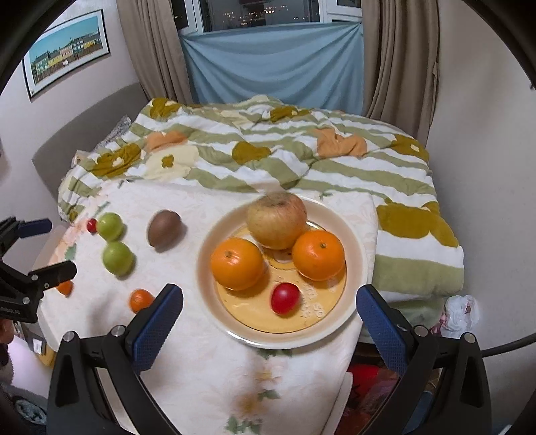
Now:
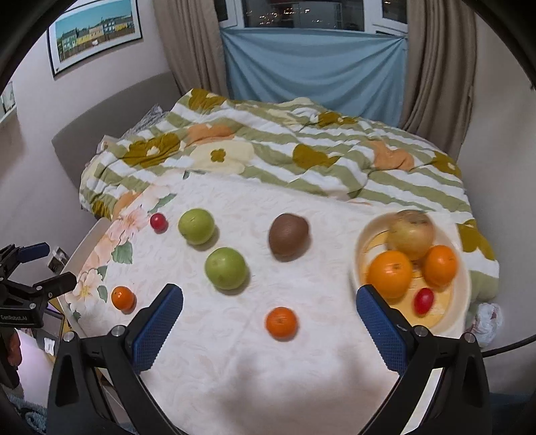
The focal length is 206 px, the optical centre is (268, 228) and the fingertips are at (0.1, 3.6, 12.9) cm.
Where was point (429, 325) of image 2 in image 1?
[293, 328]
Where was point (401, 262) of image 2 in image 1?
[235, 250]
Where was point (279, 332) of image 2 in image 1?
[135, 309]
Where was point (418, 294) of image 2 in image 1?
[275, 289]
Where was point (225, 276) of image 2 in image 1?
[110, 263]
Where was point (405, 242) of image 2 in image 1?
[253, 228]
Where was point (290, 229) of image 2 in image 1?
[162, 224]
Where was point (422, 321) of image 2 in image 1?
[285, 322]
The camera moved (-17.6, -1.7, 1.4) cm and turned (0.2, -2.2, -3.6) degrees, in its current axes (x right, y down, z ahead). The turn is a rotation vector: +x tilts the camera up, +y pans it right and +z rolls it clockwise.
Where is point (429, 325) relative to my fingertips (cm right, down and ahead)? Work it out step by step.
Same point in image 1: (293, 328)
Lens distortion: too large to triangulate
Depth ≈ 17.9 cm
Right of the camera ≈ 20.4 cm
Down from the camera ≈ 12.2 cm
From the fingertips = (right, down, depth) − fingertips = (20.4, 12.2, 17.9) − (0.1, 3.6, 12.9) = (20.3, 8.6, 5.0) cm
Between the fingers? no
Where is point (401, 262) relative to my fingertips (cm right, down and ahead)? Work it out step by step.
Same point in image 1: (235, 250)
Lens distortion: too large to triangulate
Depth ≈ 19.4 cm
Right of the camera ≈ 14.9 cm
Down from the camera ≈ 3.8 cm
From the fingertips = (right, down, depth) − fingertips = (14.9, 3.8, 19.4) − (0.1, 3.6, 12.9) = (14.8, 0.2, 6.5) cm
Between the fingers? no
